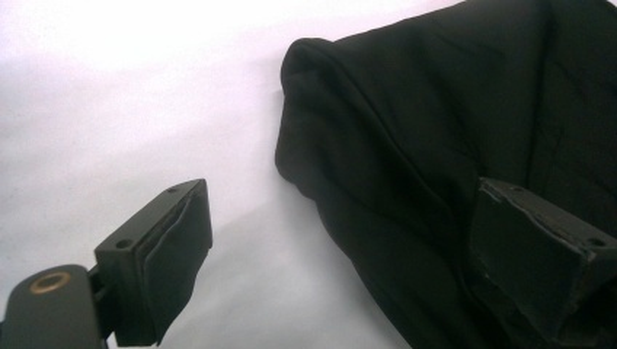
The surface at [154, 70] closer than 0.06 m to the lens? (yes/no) no
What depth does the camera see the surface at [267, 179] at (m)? 0.137 m
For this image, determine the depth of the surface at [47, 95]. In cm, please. 13.6 cm
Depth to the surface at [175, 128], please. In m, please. 0.139 m
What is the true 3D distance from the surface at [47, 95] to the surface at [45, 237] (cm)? 6.3 cm
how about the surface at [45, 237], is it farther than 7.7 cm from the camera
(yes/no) yes
